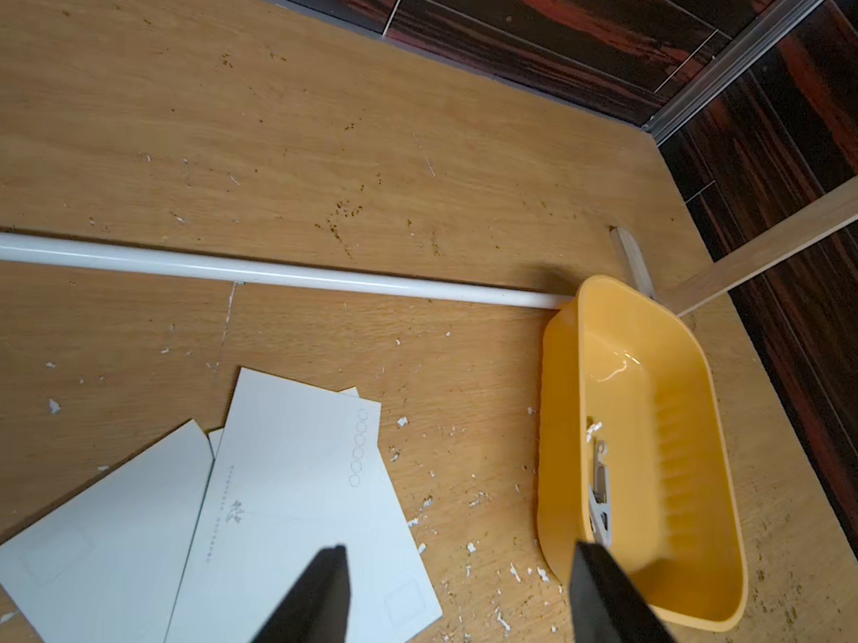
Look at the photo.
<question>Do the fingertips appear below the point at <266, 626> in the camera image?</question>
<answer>No.</answer>
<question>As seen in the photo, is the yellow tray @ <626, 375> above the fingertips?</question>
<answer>Yes.</answer>
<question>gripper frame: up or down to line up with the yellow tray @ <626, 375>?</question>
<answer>Down.</answer>
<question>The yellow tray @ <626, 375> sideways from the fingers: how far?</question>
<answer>17.3 cm to the right.</answer>
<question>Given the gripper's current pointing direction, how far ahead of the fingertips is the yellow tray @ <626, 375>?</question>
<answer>32.1 cm.</answer>
